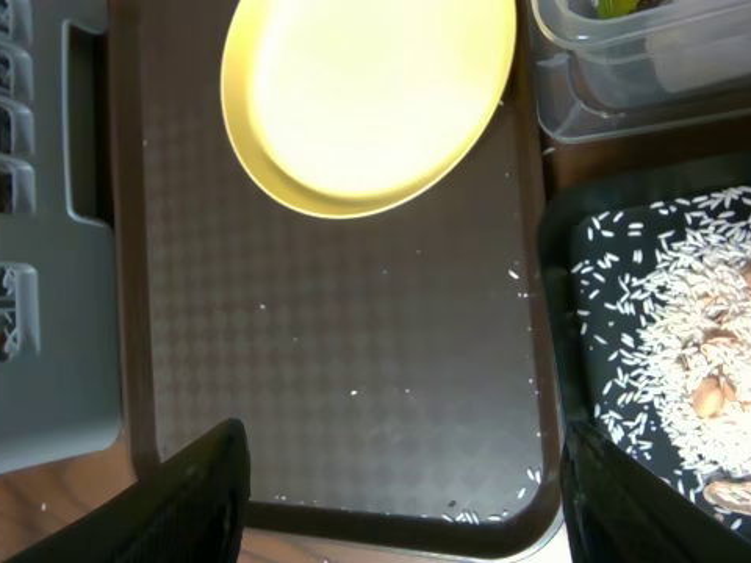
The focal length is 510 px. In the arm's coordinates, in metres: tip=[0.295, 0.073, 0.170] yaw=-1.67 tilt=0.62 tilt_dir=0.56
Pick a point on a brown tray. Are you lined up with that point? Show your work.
Brown tray: pixel (340, 360)
Going straight down, the gripper lands at: (540, 364)
Offset right in the image ≈ -0.116 m
Offset up in the image ≈ -0.004 m
Image right, in the arm's axes = (cos(yaw), sin(yaw)) = (cos(-1.67), sin(-1.67)) = (-0.099, -0.995)
Image up, in the arm's axes = (-sin(yaw), cos(yaw)) = (0.995, -0.099)
Move = offset right · image right + offset up · image up = -0.116 · (-0.099, -0.995) + (-0.004) · (0.995, -0.099) = (0.008, 0.116) m
Target = tip + move = (0.295, 0.073) + (0.008, 0.116) = (0.303, 0.189) m
Distance to move = √(0.008² + 0.116²) = 0.116 m
Lined up (within 0.02 m)? 0.116 ≥ 0.02, so no
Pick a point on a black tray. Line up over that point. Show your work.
Black tray: pixel (592, 235)
Going straight down, the gripper lands at: (540, 364)
Offset right in the image ≈ 0.026 m
Offset up in the image ≈ 0.065 m
Image right, in the arm's axes = (cos(yaw), sin(yaw)) = (cos(-1.67), sin(-1.67)) = (-0.099, -0.995)
Image up, in the arm's axes = (-sin(yaw), cos(yaw)) = (0.995, -0.099)
Move = offset right · image right + offset up · image up = 0.026 · (-0.099, -0.995) + 0.065 · (0.995, -0.099) = (0.062, -0.032) m
Target = tip + move = (0.295, 0.073) + (0.062, -0.032) = (0.357, 0.041) m
Distance to move = √(0.062² + (-0.032)²) = 0.070 m
Lined up before moving (within 0.02 m)? 0.070 ≥ 0.02, so no
